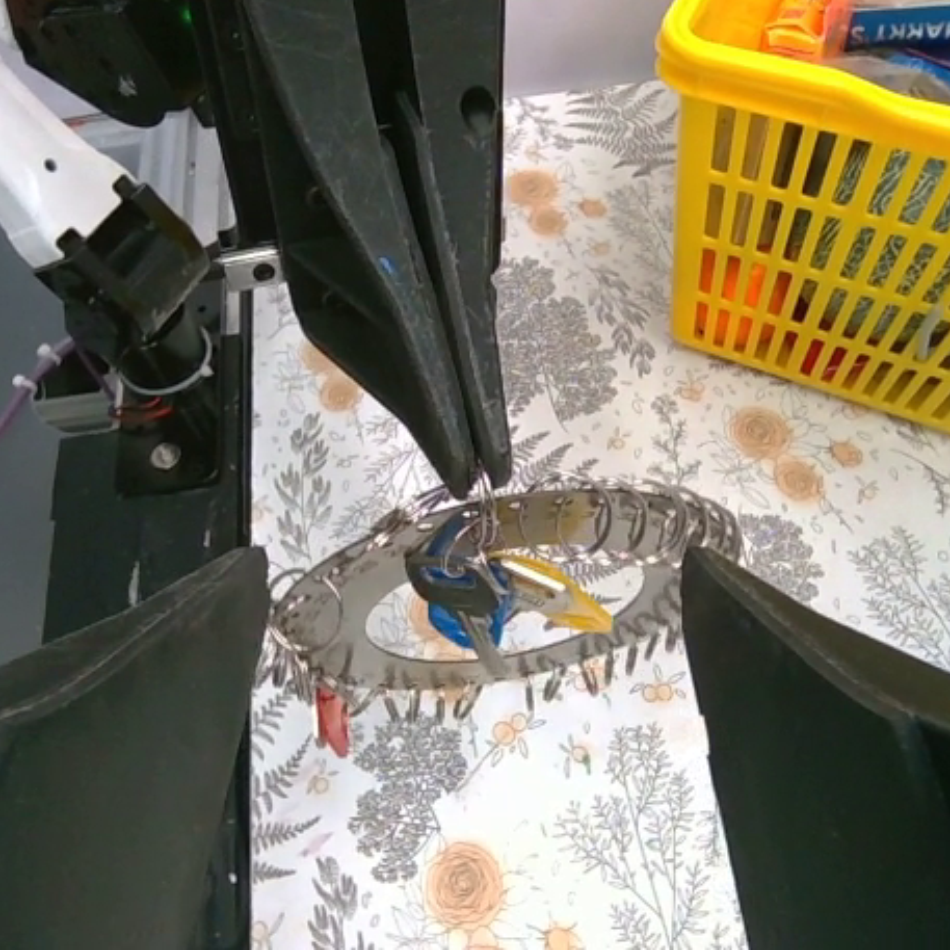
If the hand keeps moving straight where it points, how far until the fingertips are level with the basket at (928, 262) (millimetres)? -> 267 millimetres
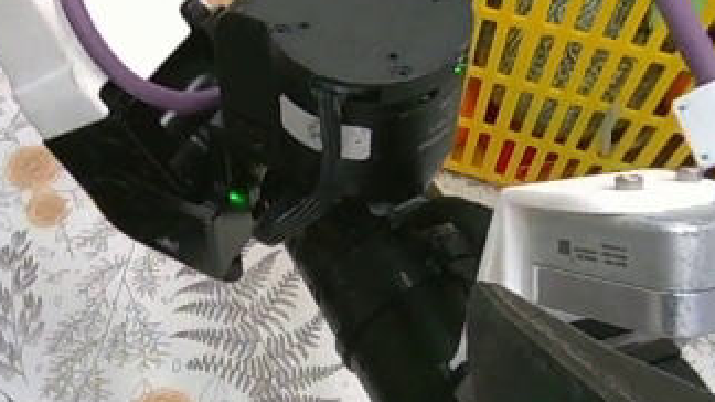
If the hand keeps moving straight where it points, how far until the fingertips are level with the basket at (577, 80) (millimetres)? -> 284 millimetres
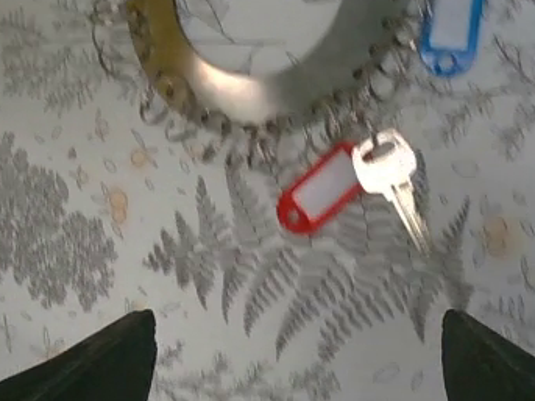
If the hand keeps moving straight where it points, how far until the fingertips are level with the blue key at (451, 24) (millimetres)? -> 141 millimetres
